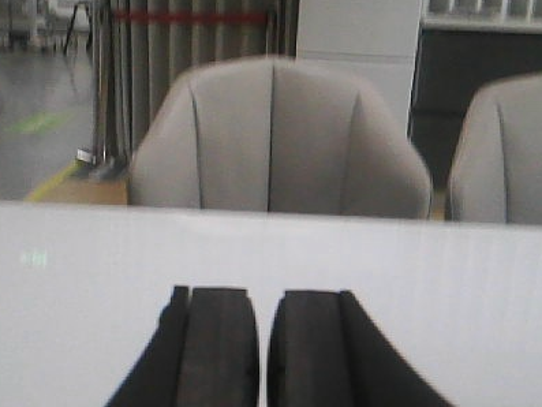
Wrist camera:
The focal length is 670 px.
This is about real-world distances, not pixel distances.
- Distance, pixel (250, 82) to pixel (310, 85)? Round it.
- 4 inches.
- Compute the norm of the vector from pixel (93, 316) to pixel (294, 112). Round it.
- 25 inches.
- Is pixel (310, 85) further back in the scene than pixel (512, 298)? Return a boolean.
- True
